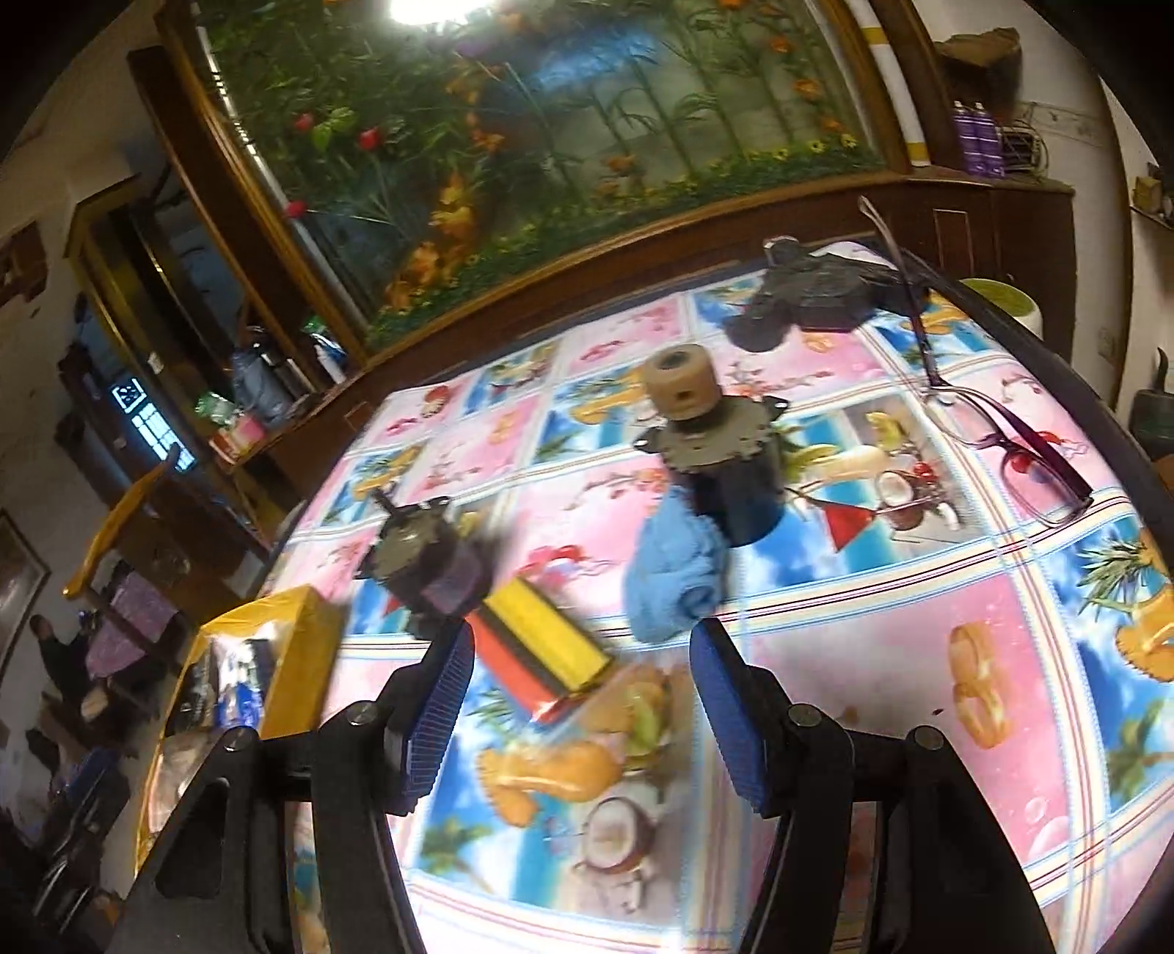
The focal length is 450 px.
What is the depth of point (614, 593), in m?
0.235
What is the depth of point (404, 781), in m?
0.064
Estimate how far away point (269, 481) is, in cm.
187.1
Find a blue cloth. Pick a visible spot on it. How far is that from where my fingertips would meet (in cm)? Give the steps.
Where the fingertips would meet: at (583, 631), depth ≈ 12.9 cm
Blue cloth: at (674, 571), depth ≈ 18.0 cm
Ahead = object depth − fingertip depth = 18.0 − 12.9 = 5.1 cm
Right of the fingertips ≈ 3.8 cm
Down from the fingertips ≈ -1.0 cm
Straight-line distance = √(ahead² + right² + down²) = √(5.1² + 3.8² + (-1.0)²) = 6.4 cm
